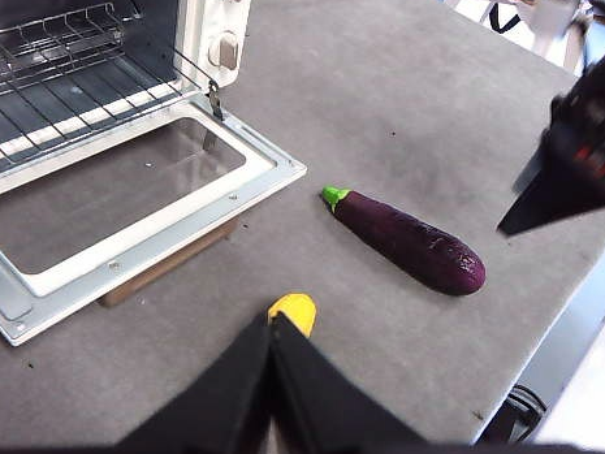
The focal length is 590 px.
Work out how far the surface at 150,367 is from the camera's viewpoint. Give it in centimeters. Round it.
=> 43cm
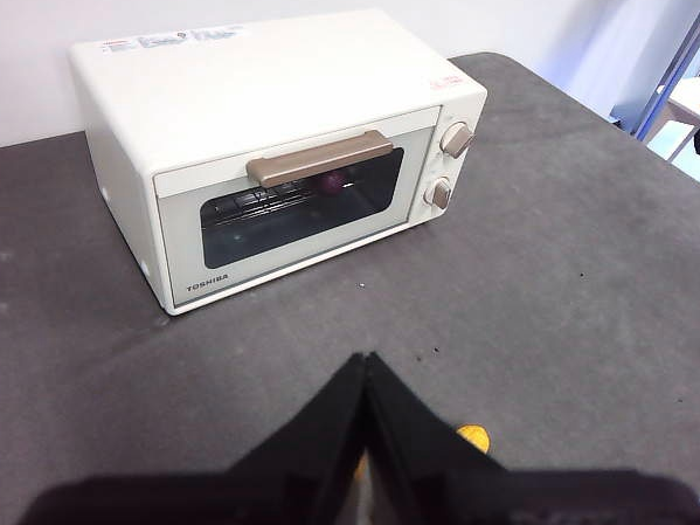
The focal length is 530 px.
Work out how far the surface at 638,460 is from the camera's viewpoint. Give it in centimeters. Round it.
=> 51cm
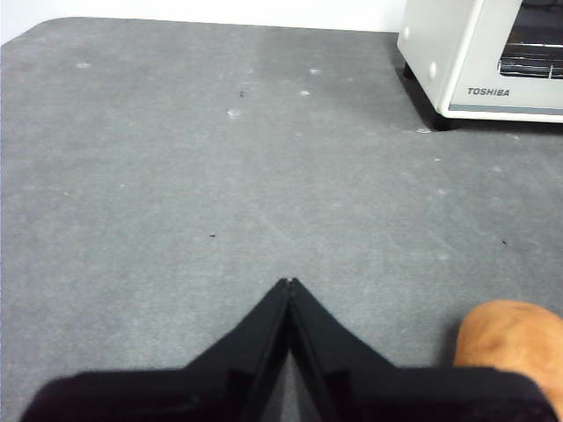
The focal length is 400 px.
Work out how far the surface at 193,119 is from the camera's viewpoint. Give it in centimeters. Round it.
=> 43cm
